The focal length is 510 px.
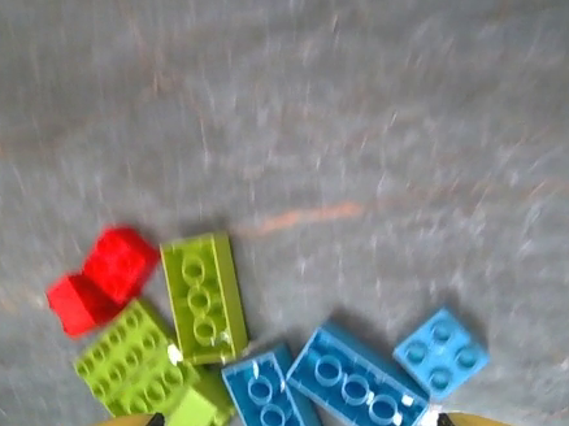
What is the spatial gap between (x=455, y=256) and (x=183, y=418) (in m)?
0.162

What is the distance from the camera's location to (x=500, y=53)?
23.8cm

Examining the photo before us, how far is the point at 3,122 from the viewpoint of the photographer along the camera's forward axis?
1.082ft

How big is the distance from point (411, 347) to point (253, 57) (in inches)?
6.66

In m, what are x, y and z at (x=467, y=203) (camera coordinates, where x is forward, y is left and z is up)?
(0.244, -0.088, 0.005)

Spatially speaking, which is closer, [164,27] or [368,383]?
[368,383]

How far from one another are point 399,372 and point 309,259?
2.89 inches

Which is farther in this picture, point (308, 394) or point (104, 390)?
point (104, 390)

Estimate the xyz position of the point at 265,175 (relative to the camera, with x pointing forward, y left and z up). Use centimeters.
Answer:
(27.6, 1.0, 2.0)

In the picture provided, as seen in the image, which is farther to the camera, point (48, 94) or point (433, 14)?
point (48, 94)

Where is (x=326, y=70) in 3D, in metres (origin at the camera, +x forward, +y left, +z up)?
(0.264, -0.022, 0.072)

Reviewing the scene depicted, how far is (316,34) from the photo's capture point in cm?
26.5

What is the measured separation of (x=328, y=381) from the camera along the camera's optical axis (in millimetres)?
244

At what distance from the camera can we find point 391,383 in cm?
23.4

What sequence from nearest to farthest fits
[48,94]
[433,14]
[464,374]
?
[464,374] < [433,14] < [48,94]

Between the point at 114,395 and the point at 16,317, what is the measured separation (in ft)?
0.302

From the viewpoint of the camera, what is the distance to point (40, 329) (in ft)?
1.069

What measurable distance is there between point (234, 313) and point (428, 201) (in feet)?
0.376

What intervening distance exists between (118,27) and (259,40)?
88 mm

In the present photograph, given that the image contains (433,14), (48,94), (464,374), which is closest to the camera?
(464,374)

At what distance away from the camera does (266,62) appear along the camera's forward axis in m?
0.274

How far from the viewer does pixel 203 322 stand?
0.267 m

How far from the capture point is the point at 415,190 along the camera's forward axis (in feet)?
0.824
